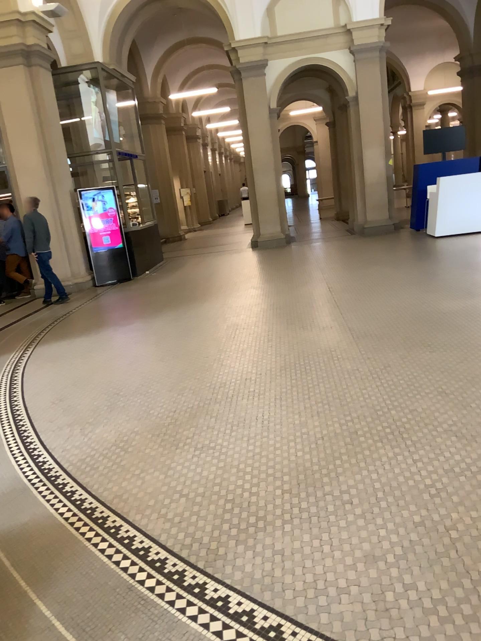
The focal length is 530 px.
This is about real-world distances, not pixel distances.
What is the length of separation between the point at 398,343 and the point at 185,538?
2.80 metres

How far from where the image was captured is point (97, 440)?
134 inches

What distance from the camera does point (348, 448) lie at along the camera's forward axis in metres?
2.91

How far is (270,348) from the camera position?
4.82 metres

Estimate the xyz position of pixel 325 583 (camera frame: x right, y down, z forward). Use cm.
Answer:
(31, 98, 197)

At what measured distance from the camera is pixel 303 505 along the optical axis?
246cm

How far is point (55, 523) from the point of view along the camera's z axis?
2.58 meters

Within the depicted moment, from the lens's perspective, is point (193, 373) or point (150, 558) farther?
point (193, 373)

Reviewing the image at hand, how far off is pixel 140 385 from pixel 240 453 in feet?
5.07

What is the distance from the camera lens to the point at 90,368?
16.1 ft

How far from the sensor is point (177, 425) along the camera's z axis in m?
3.49

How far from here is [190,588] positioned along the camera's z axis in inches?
80.0

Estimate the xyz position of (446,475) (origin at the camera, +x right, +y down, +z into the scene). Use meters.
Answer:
(0.97, 0.75, 2.54)

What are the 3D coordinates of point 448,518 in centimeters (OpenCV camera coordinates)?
(87, 84, 224)

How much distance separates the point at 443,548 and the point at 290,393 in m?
1.81

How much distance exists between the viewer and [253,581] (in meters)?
2.03

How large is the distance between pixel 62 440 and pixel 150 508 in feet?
3.77

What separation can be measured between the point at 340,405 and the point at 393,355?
100 cm

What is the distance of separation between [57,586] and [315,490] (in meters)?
1.20
